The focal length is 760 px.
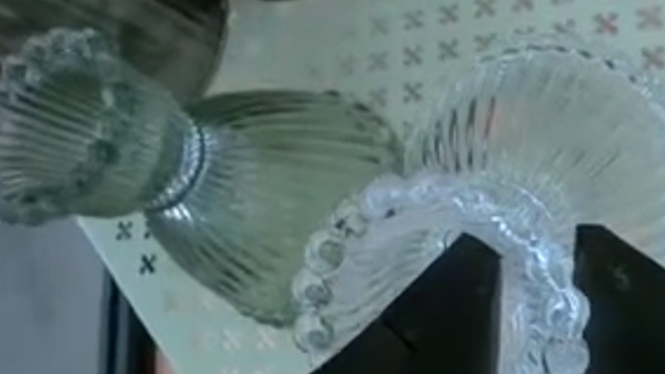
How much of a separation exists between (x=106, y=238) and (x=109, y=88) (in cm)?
10.6

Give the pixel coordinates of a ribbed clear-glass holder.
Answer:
(525, 203)

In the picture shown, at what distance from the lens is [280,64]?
0.24 m

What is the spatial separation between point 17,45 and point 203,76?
0.195 ft

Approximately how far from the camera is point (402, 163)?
0.20 meters

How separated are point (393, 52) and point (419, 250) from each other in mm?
115

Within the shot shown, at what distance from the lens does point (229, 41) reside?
25.6cm

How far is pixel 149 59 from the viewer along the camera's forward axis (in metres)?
0.23

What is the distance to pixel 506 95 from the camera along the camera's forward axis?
0.18 metres

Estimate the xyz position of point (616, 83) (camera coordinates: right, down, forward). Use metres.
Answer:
(0.067, -0.024, 0.170)

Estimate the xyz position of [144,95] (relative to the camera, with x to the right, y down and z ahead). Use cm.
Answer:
(-4.0, -2.0, 17.5)

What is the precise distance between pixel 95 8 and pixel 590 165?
0.454 feet

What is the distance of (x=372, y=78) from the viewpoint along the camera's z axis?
0.22 m

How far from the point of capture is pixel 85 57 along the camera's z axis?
0.17 meters

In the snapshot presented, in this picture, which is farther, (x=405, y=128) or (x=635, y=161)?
(x=405, y=128)

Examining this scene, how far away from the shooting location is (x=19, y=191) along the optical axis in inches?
6.60
